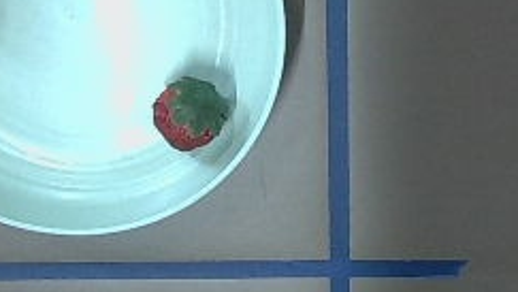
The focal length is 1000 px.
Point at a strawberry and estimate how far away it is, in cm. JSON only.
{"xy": [190, 109], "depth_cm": 43.6}
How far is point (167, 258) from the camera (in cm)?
50.0
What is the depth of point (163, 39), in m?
0.456
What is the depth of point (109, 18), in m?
0.453
